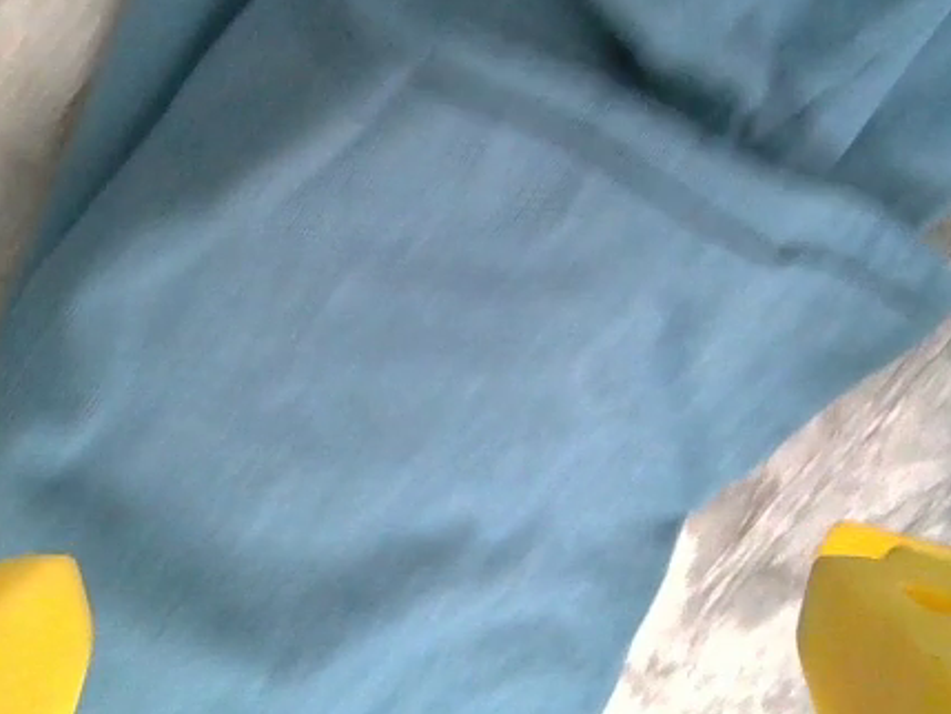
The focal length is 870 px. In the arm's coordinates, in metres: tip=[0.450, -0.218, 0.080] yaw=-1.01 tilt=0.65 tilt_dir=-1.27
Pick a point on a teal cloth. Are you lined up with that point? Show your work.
Teal cloth: at (442, 302)
Spot straight below the gripper: (226, 352)
Error right in the image ~ 0.037 m
Error up in the image ~ -0.005 m (measured in the arm's xy plane; from this camera angle, the point appears above the landing spot)
Image right, in the arm's axes = (cos(yaw), sin(yaw)) = (cos(-1.01), sin(-1.01)) = (0.532, -0.847)
Image up, in the arm's axes = (-sin(yaw), cos(yaw)) = (0.847, 0.532)
Move = error right * image right + error up * image up = 0.037 * (0.532, -0.847) + (-0.005) * (0.847, 0.532) = (0.015, -0.034) m
Target = tip + move = (0.450, -0.218) + (0.015, -0.034) = (0.465, -0.252) m
Distance to move = sqrt(0.015**2 + (-0.034)**2) = 0.037 m
Lined up (within 0.02 m)? 0.037 >= 0.02, so no
